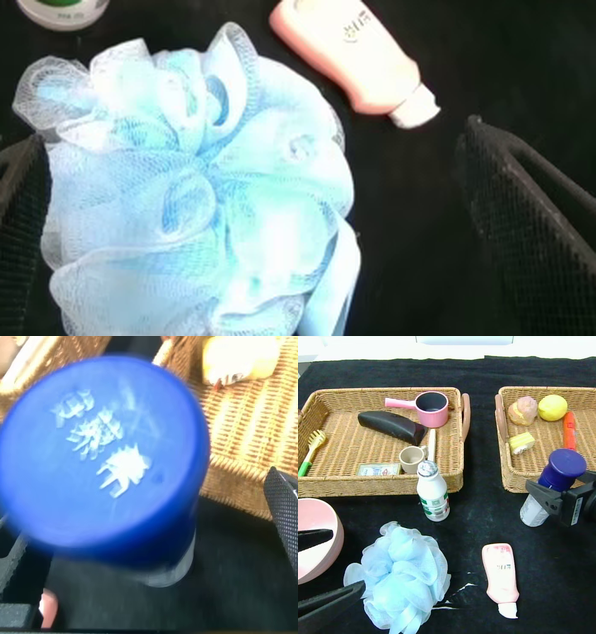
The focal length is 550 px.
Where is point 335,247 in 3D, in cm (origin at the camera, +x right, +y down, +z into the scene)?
(1.4, 3.2, 22.2)

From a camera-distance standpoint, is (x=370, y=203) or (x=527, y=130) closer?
(x=370, y=203)

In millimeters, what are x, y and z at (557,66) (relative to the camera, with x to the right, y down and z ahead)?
(196, -79, 459)

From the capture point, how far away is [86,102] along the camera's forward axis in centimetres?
19.8

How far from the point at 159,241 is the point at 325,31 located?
0.19 meters

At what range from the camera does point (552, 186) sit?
0.10 meters

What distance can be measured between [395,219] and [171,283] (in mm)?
188

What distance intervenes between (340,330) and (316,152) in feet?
0.27

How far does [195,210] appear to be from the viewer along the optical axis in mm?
188

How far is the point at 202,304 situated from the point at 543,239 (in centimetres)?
13.0

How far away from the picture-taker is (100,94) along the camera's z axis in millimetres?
198

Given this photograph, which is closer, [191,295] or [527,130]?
[191,295]

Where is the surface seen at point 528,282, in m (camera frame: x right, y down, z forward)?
(0.039, 0.020, 0.102)

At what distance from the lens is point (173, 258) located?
18.4 centimetres

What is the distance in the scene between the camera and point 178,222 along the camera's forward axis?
185mm

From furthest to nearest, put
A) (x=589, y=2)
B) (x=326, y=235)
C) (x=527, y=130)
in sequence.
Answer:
(x=589, y=2) > (x=527, y=130) > (x=326, y=235)

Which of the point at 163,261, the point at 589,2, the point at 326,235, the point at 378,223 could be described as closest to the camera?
the point at 163,261

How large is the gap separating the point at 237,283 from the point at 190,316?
0.02m

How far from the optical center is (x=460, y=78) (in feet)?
1.33

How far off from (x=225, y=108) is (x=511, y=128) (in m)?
0.28

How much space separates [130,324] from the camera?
0.599 feet

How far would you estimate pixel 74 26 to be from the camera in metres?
0.28

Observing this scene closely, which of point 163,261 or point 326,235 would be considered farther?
point 326,235
